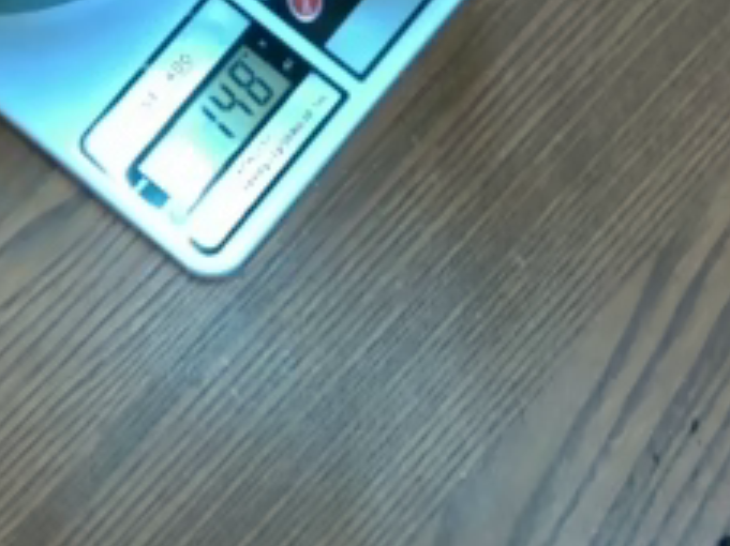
Operator: Estimate the distance from the camera to the spot at (146,133).
1) 0.317 m 2) 0.196 m 3) 0.514 m 4) 0.832 m
Robot: 1
Operator: Estimate the distance from the camera to the spot at (516,110).
1) 0.226 m 2) 0.349 m
Robot: 2
Operator: Estimate the distance from the camera to the spot at (287,85).
1) 1.521 m 2) 0.704 m 3) 0.326 m
Robot: 3
Operator: Estimate the distance from the camera to the spot at (69,142).
1) 0.160 m 2) 0.313 m 3) 0.082 m 4) 0.612 m
Robot: 2
Operator: Estimate the distance from the camera to the spot at (33,85).
1) 0.314 m 2) 0.177 m
Robot: 1
